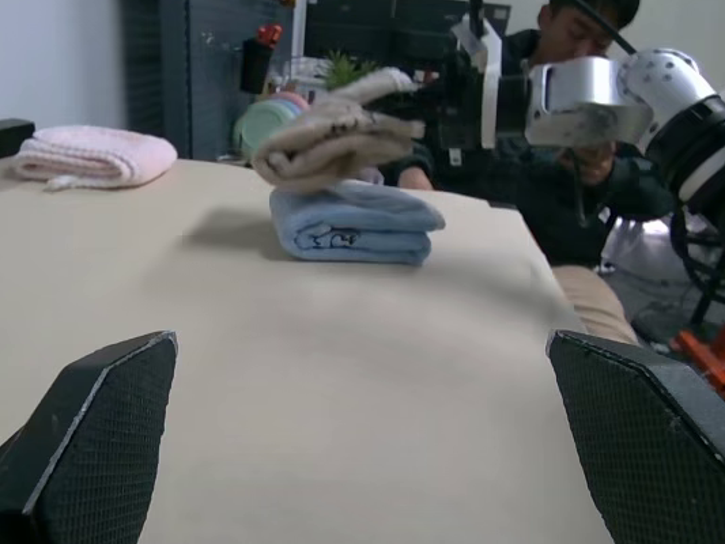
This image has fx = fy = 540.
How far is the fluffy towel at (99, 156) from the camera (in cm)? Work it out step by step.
True size ~ 19.2 cm
Edges: (14, 159), (175, 155)
Size in pixels = sqrt((175 - 14)**2 + (159 - 155)**2) = 161 px
Distance = focal length * true size / size in pixels = 540 * 19.2 / 161 = 64.4 cm
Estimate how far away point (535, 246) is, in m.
0.578
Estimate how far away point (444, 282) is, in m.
0.467
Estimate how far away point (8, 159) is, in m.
0.701
